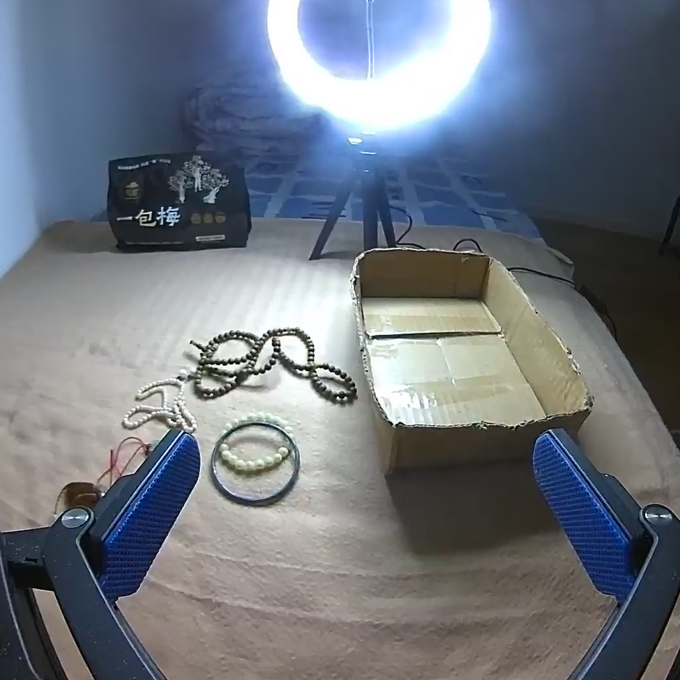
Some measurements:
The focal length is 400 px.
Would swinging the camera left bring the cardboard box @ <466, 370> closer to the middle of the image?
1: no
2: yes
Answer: 1: no
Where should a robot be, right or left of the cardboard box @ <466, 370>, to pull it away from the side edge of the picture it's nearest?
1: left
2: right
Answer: 1: left
